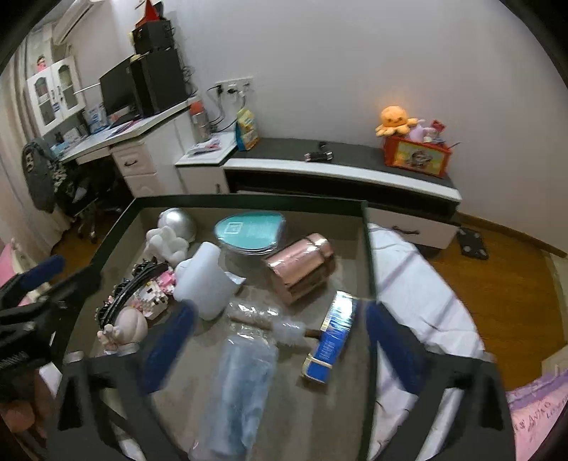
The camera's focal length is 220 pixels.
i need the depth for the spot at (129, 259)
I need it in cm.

about 23.5 centimeters

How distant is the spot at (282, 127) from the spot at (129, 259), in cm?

about 115.9 centimeters

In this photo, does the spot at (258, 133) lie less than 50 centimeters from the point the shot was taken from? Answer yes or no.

no

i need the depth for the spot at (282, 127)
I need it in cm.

about 114.1 centimeters

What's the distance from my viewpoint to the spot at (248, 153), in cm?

about 107.8 centimeters

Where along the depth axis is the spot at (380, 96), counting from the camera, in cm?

about 84.1 centimeters

